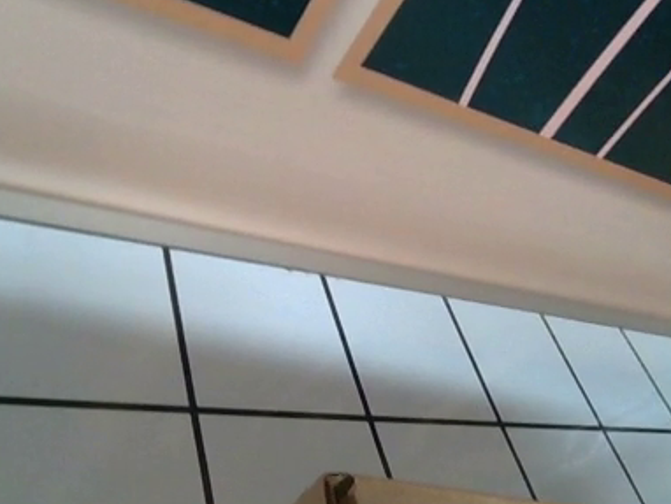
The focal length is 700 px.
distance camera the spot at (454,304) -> ~0.476 m.
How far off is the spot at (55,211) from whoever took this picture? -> ~0.342 m.
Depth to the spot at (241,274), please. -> ~0.382 m.
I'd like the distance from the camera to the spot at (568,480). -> ~0.413 m.
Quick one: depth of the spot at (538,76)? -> ~0.408 m.
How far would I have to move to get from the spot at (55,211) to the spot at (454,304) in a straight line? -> ~0.264 m.
